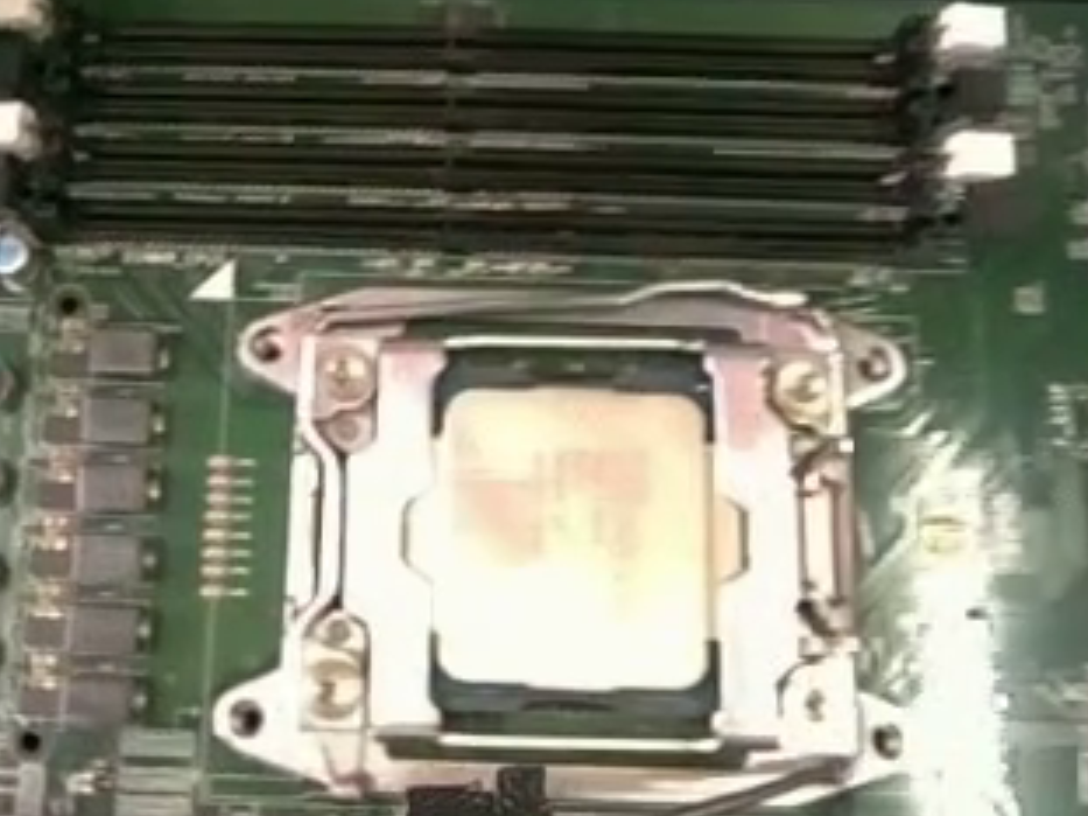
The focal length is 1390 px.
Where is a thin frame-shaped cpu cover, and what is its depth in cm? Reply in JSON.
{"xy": [355, 716], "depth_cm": 20.0}
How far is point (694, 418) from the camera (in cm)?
20.6
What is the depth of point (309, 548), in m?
0.206
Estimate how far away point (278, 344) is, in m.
0.218
